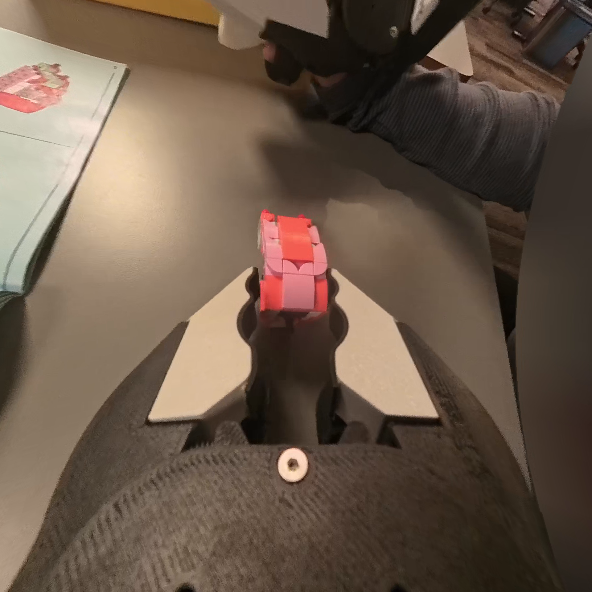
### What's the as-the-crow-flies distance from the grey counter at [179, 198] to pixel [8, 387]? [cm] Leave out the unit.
13

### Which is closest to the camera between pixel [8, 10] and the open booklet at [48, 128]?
open booklet at [48, 128]

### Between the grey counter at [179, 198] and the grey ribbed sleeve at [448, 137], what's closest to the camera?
grey counter

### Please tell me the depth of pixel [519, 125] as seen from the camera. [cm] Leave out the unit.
23

